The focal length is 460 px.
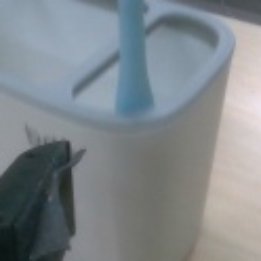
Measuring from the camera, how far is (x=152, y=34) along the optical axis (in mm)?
182

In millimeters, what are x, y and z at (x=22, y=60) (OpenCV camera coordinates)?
(-56, -37, 246)

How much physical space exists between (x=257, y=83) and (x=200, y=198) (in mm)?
159

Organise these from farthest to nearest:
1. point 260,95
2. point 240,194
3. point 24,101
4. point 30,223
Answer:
point 260,95
point 240,194
point 24,101
point 30,223

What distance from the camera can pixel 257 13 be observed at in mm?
1684

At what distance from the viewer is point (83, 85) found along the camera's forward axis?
15.0 centimetres

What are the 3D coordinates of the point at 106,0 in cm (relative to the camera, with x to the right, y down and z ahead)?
(-1.0, -5.6, 20.0)

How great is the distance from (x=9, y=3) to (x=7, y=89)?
0.291 ft

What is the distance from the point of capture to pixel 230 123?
298 mm

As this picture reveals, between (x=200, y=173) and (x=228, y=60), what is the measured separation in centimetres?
4.9

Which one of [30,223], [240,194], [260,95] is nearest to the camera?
[30,223]

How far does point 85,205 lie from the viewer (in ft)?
0.528

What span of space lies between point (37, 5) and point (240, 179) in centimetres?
14.5

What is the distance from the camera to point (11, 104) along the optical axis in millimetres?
146

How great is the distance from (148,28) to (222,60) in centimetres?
3.7

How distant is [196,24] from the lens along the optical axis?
0.177 metres

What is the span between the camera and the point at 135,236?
0.559ft

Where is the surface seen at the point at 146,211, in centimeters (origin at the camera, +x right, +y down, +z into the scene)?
(0.6, 2.9, 16.1)

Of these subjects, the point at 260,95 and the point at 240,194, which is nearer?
the point at 240,194

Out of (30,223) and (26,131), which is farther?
(26,131)

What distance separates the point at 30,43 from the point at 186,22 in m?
0.094

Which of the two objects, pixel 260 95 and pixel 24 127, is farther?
pixel 260 95

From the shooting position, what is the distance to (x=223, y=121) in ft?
0.986
